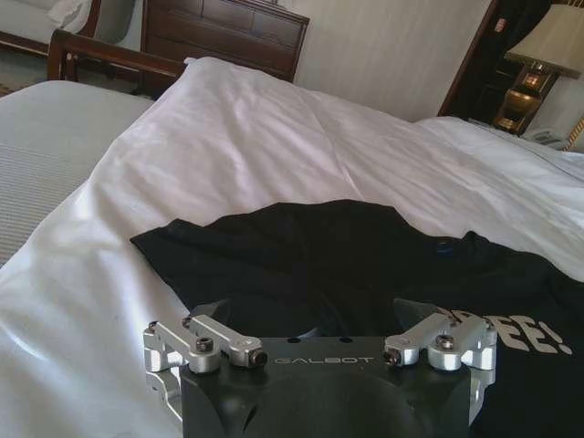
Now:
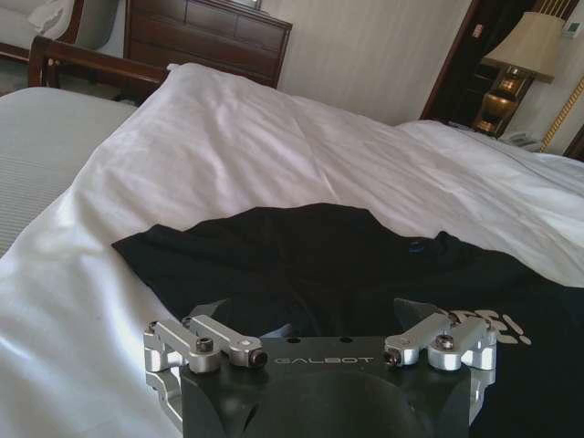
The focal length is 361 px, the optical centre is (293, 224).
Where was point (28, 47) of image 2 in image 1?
[48, 42]
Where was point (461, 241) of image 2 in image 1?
[490, 241]
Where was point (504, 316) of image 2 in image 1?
[540, 323]
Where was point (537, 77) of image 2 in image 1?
[563, 72]
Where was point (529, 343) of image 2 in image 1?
[570, 353]
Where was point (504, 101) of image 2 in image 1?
[527, 98]
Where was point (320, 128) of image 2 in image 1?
[340, 123]
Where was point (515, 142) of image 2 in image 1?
[538, 140]
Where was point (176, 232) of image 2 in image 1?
[196, 227]
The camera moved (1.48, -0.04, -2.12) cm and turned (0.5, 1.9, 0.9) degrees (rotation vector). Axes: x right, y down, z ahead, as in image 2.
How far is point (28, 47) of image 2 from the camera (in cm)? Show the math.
Same point in image 1: (48, 42)
Lens distortion: small
With the camera's turn undone = (48, 42) rotated by (-0.5, -1.9, -0.9) degrees = (28, 46)
Disparity in y = 46 − 47 = -1 px, too small to triangulate
Estimated depth ≈ 232.3 cm
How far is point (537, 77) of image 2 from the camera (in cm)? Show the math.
Same point in image 1: (563, 72)
Lens distortion: small
With the camera's turn undone = (563, 72) rotated by (-0.5, -1.9, -0.9) degrees = (542, 75)
Disparity in x = 542 − 537 = 5 px, too small to triangulate
Estimated depth ≈ 223.6 cm
